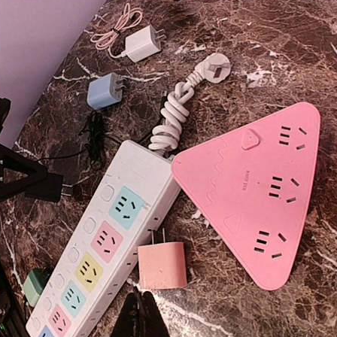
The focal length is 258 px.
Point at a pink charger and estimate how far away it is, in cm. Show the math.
Pixel: (162, 265)
Endpoints: (138, 260), (185, 257)
Size in the image = sqrt((185 - 138)^2 + (260 - 257)^2) = 47 px
Physical size: about 4.3 cm
Depth = focal length * physical size / size in the image = 258 * 4.3 / 47 = 23.6 cm
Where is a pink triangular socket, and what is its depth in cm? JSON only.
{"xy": [258, 186], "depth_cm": 17.9}
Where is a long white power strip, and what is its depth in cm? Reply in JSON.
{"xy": [101, 253], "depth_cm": 25.5}
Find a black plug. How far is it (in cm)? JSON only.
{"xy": [47, 187], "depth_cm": 32.1}
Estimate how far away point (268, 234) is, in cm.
16.9
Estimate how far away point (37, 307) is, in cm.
29.2
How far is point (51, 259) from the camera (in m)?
0.343
